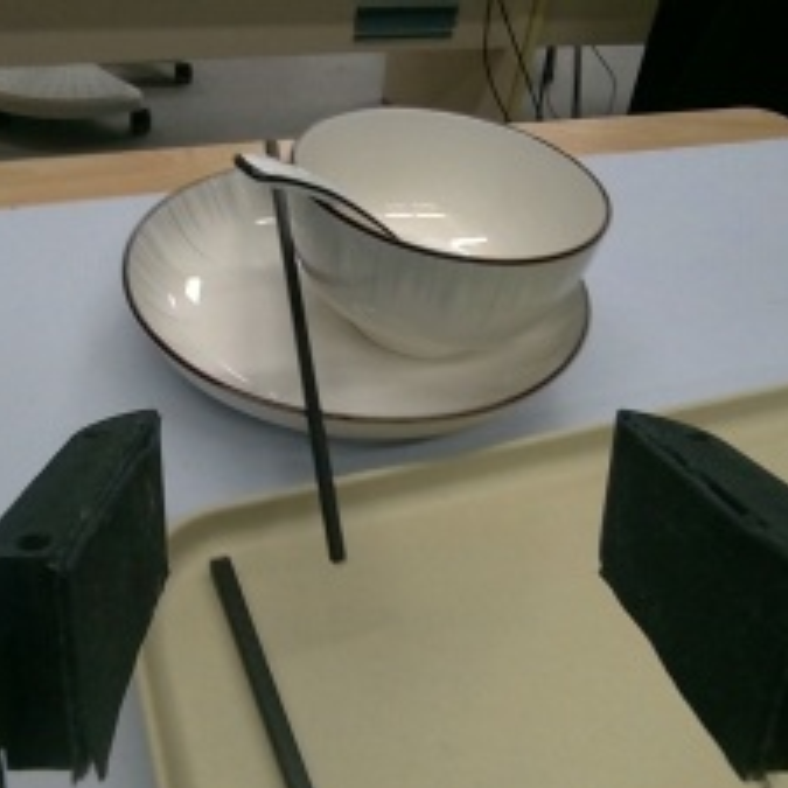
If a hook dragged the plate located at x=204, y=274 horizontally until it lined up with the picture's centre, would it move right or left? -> Right
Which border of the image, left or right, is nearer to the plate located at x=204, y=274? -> Left
